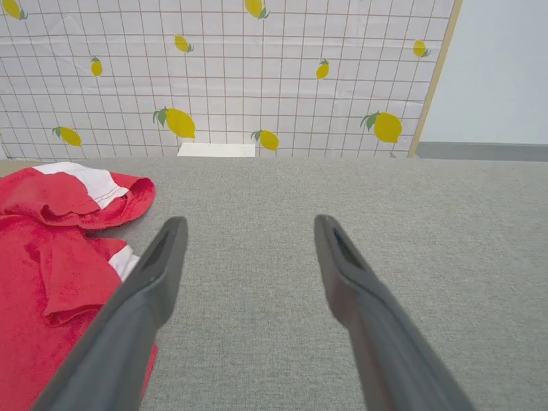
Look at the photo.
**Question:** Find the depth of the surface at (231, 214).
**Answer:** Its depth is about 13.0 inches.

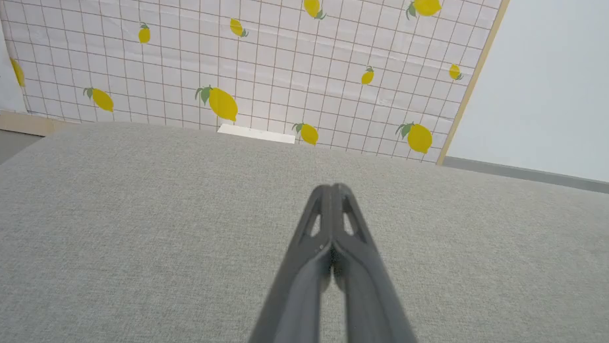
**Question:** Find the depth of the surface at (69, 173).
**Answer:** Its depth is about 12.9 inches.

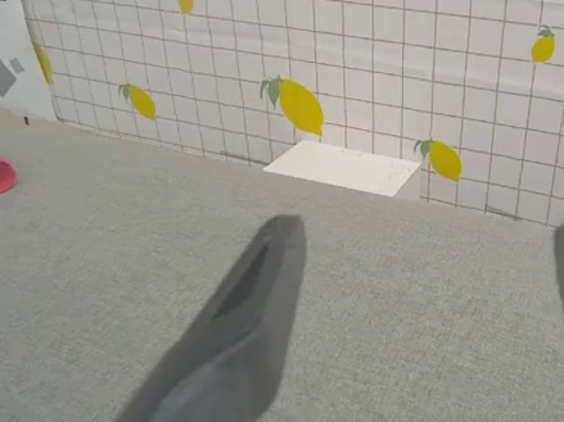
**Question:** Find the depth of the surface at (433, 157).
**Answer:** Its depth is about 37.8 inches.

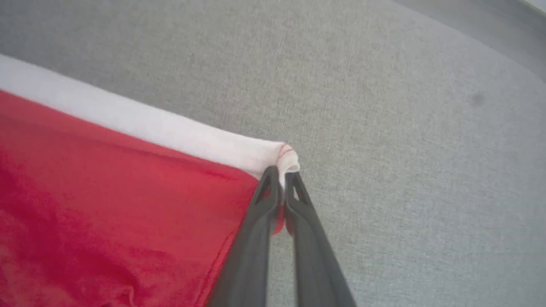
**Question:** Find the depth of the surface at (222, 78).
**Answer:** Its depth is about 6.5 inches.

